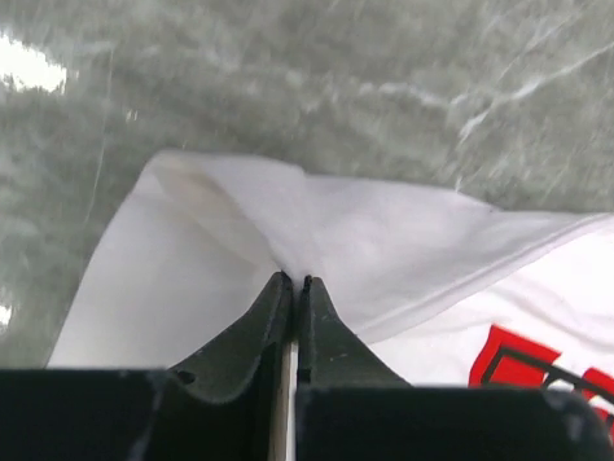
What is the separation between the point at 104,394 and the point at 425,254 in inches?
9.52

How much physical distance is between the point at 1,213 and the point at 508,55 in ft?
0.80

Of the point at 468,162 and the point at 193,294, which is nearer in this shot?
the point at 193,294

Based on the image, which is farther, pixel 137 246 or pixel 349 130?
pixel 349 130

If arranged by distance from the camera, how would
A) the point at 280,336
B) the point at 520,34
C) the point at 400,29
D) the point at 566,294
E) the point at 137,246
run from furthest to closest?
1. the point at 566,294
2. the point at 520,34
3. the point at 400,29
4. the point at 137,246
5. the point at 280,336

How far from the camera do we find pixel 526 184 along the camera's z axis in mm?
284

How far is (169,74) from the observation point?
19.8 cm

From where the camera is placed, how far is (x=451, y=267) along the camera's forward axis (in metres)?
0.27

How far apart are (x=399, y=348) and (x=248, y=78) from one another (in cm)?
15.9

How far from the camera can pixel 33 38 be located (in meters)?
0.18

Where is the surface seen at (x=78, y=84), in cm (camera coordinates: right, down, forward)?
(-8.4, -5.3, 18.6)

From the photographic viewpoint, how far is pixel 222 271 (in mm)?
223

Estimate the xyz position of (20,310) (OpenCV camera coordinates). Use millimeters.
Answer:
(-109, 30, 195)

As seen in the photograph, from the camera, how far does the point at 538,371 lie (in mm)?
318

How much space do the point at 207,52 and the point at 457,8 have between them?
0.411 feet

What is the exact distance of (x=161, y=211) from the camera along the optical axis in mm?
207

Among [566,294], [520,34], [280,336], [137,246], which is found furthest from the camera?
[566,294]

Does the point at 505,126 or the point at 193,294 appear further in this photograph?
the point at 505,126

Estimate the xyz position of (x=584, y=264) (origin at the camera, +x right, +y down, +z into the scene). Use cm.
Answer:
(17.2, 2.1, 30.8)

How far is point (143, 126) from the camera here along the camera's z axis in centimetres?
19.8

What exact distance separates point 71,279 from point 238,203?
72mm

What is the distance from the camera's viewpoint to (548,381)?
0.33m

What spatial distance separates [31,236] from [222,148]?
8.0 cm
